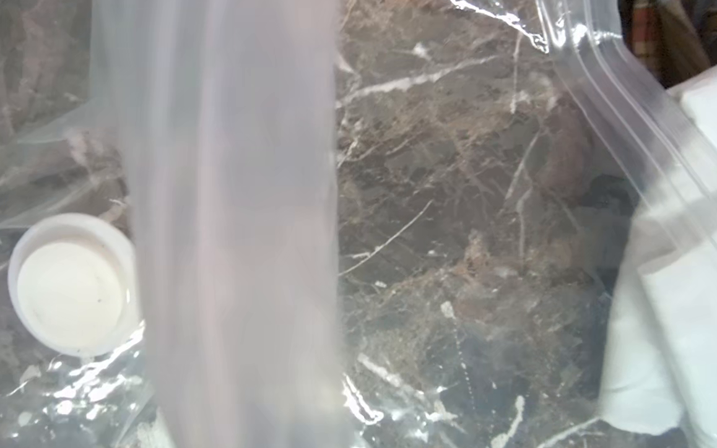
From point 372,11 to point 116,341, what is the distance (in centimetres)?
19.2

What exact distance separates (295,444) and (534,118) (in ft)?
0.702

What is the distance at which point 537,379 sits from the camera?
0.948 feet

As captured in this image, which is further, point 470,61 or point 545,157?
point 545,157

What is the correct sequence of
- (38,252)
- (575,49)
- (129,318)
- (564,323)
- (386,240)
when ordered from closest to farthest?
(38,252) → (129,318) → (386,240) → (575,49) → (564,323)

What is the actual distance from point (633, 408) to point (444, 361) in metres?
0.121

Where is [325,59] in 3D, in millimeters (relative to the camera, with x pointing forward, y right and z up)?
(201, -17, 77)

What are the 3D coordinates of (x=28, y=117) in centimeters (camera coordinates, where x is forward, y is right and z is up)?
(15.4, -14.2, 4.2)

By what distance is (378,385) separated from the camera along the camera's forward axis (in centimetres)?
24.4

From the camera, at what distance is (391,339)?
0.243 m

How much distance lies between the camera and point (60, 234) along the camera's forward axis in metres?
0.156

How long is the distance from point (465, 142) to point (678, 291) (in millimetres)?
133

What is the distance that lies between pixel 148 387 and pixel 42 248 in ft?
0.262

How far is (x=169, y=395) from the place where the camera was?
0.642 ft

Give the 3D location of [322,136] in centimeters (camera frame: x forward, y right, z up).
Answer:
(20.6, -1.9, 4.2)

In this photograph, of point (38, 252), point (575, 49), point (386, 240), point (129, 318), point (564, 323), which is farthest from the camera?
point (564, 323)

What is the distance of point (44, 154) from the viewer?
15.9cm

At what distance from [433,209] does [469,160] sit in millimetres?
34

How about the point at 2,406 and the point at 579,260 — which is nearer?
the point at 2,406

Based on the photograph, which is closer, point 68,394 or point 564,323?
point 68,394

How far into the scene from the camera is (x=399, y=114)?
22.3 centimetres

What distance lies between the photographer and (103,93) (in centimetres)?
16.2

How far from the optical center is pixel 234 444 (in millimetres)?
210
